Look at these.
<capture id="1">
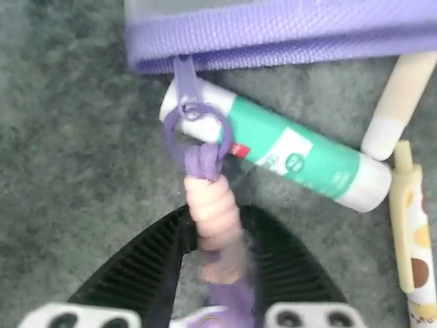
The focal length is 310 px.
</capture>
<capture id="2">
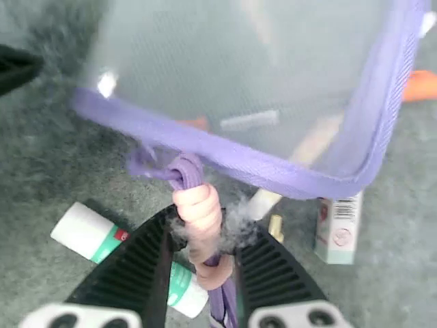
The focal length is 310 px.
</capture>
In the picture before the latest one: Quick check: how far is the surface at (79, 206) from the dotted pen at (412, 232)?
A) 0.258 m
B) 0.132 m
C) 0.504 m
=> B)
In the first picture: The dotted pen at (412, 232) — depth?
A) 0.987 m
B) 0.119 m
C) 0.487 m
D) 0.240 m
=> B)
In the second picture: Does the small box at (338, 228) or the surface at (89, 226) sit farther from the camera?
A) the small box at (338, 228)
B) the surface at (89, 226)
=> A)
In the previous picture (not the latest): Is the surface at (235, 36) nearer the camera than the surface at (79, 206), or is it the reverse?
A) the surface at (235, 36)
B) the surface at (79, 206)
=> A)
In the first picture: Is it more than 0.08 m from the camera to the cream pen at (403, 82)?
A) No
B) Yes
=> B)
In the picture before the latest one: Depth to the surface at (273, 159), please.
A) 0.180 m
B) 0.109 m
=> B)
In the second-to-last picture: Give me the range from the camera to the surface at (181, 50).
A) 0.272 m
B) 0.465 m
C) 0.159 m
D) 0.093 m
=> D)
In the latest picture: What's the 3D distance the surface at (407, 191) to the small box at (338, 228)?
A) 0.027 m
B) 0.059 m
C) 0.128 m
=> B)
